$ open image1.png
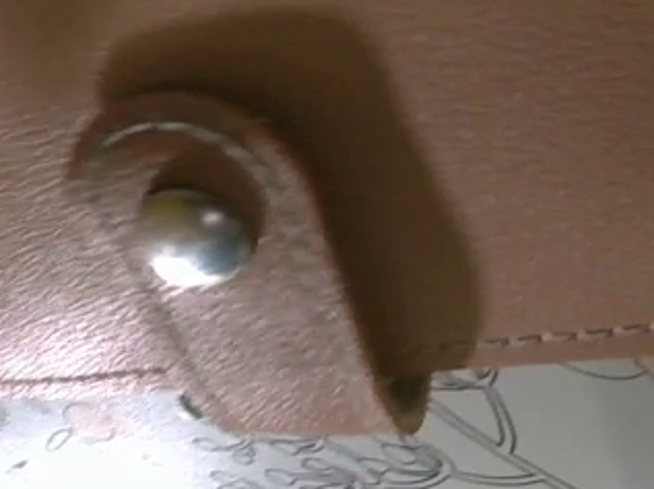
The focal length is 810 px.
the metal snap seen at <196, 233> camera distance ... 2.5 inches
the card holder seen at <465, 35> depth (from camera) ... 2.2 inches
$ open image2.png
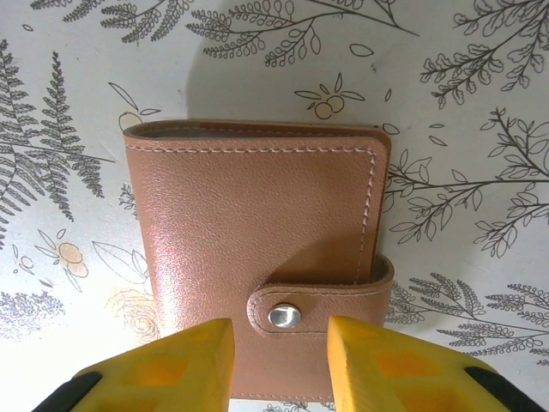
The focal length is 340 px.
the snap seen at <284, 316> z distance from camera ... 3.8 inches
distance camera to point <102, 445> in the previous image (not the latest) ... 5.1 inches
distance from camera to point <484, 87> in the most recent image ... 3.5 inches
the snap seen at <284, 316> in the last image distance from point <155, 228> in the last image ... 1.8 inches
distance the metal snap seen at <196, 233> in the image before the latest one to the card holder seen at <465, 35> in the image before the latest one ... 1.0 inches
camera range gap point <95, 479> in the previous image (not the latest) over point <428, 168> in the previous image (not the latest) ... 2.8 inches
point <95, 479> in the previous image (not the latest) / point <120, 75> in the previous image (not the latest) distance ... 3.7 inches
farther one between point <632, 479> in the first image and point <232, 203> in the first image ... Point <632, 479> in the first image
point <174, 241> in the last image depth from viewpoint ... 3.8 inches
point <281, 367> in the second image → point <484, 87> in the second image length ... 4.1 inches
